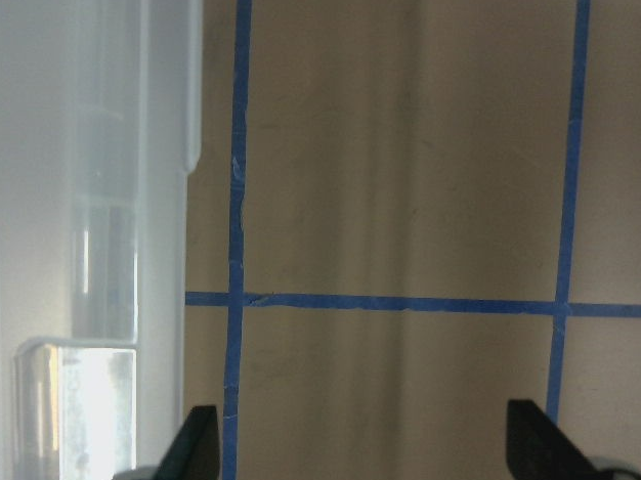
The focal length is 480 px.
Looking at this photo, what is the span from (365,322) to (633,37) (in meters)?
0.278

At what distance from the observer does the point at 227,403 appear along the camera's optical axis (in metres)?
0.339

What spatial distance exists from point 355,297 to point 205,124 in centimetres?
15.7

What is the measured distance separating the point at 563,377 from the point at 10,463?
348 mm

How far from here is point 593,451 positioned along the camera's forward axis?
1.176 ft

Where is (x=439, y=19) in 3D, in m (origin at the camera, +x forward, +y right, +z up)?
(0.325, 0.082, 0.151)

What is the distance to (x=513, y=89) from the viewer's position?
333mm

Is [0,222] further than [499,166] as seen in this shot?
No

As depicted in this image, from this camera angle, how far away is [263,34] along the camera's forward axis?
12.55 inches

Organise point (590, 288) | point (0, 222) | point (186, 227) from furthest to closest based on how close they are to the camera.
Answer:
point (590, 288) → point (186, 227) → point (0, 222)

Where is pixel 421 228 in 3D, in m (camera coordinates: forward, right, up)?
(0.337, 0.071, 0.008)

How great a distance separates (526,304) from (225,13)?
292 mm

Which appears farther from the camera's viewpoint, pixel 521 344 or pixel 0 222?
pixel 521 344

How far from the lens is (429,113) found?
0.330 meters

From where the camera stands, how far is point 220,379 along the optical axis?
33.6 cm

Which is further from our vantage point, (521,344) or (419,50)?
(521,344)

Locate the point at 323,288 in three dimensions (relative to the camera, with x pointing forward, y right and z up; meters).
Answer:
(0.336, 0.002, -0.034)

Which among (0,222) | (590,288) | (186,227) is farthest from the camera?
(590,288)

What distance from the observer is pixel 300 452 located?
0.344 m

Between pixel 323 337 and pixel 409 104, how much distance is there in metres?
0.173

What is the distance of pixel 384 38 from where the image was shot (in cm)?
32.4

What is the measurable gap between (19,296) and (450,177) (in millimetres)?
265

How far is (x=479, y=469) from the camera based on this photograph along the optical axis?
0.354 meters
